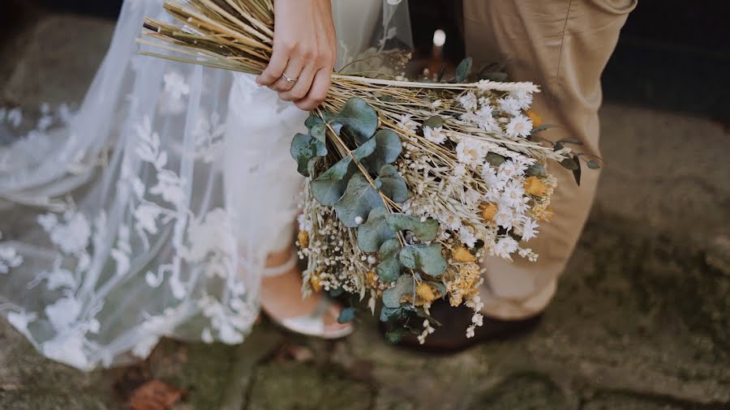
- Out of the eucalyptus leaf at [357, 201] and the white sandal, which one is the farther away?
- The white sandal
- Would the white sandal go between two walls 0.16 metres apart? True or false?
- True
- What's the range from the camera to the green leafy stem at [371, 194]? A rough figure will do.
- About 1.1 metres
